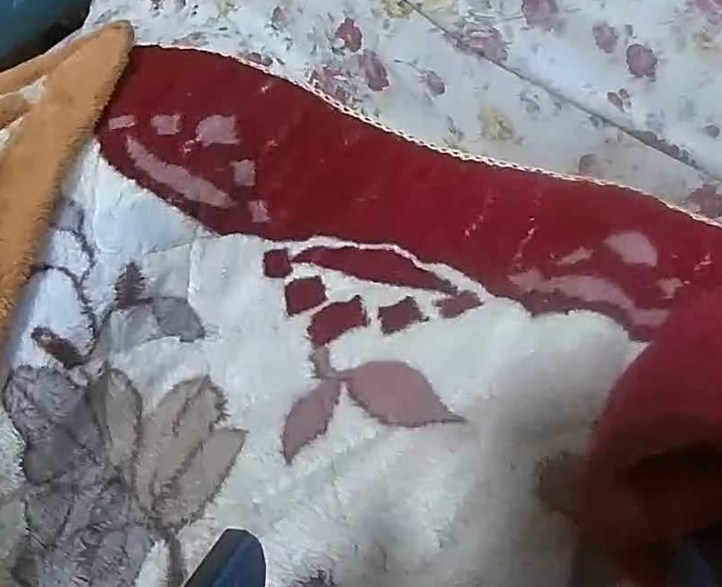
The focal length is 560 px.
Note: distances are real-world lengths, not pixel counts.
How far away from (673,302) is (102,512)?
0.916ft

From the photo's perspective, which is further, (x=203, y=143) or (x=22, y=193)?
(x=203, y=143)

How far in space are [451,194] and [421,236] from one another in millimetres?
39

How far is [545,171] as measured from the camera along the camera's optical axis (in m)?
0.340

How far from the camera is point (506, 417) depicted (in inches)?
7.57

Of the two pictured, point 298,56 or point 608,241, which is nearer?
point 608,241

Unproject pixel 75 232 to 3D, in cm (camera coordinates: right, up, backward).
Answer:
(-14.8, 3.6, -26.0)

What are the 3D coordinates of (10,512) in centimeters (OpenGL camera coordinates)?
(-15.5, -8.3, -19.1)

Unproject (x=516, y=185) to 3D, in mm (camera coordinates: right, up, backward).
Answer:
(92, 68, -328)

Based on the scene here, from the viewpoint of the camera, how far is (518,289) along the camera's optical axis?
10.34 inches

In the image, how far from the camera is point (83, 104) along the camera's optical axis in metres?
0.301

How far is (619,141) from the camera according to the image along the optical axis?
30.9 cm

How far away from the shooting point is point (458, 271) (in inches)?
11.31

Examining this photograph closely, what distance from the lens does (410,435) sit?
207 millimetres

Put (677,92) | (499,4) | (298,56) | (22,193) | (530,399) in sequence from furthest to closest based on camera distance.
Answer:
(298,56) > (499,4) > (677,92) > (22,193) > (530,399)

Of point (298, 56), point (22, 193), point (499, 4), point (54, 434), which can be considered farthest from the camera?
point (298, 56)

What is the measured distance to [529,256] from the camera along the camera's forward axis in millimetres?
281

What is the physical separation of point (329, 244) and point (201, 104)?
12.5 cm

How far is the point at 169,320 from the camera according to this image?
0.887 feet

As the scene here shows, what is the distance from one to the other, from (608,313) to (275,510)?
0.513 ft

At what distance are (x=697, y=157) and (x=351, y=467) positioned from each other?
0.870ft

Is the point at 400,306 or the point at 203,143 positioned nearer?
the point at 400,306

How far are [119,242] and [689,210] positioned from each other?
32.8cm
